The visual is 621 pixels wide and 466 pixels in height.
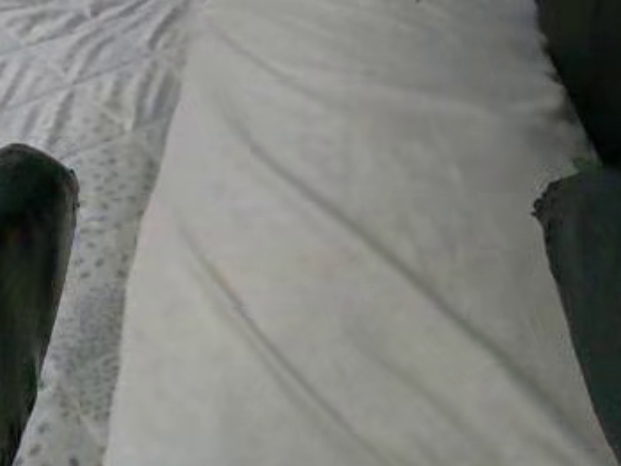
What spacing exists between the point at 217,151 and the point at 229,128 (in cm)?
2.0

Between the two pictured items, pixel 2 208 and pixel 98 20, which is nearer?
pixel 2 208

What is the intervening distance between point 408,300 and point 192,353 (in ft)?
0.369

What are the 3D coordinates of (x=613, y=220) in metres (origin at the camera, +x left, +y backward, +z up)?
(-0.035, -0.088, 0.002)

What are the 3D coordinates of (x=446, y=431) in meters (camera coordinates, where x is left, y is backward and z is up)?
(-0.058, -0.328, -0.085)

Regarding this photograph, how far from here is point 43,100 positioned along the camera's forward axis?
703 millimetres

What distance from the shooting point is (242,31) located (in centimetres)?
57.5

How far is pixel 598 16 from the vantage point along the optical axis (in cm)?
70.6

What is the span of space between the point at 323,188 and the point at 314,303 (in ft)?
0.249

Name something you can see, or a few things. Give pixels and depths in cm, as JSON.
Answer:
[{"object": "pillow", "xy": [359, 236], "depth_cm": 38.7}]

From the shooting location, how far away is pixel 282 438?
0.337 meters

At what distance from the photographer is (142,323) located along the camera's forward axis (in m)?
0.406

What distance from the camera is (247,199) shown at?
16.56 inches

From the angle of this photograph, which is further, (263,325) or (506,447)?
(263,325)

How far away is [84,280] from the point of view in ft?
1.823

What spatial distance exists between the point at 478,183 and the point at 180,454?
0.718 ft

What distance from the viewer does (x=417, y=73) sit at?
1.620 ft

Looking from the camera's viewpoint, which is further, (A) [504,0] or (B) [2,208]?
(A) [504,0]
